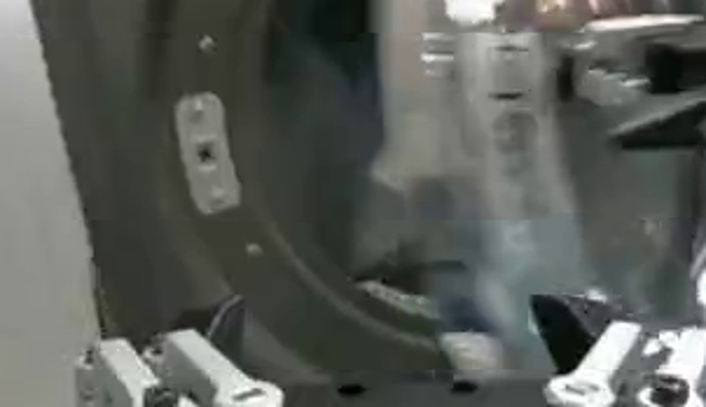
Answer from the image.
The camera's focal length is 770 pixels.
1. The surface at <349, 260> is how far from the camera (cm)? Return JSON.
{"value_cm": 59.2}
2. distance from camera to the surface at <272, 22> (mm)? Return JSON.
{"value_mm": 553}
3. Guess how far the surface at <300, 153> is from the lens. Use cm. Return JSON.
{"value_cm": 57.7}
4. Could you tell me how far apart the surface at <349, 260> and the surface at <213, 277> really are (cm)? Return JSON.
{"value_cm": 10.4}
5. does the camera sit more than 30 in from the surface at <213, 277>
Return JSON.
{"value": false}
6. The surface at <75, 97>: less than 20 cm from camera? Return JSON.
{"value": false}
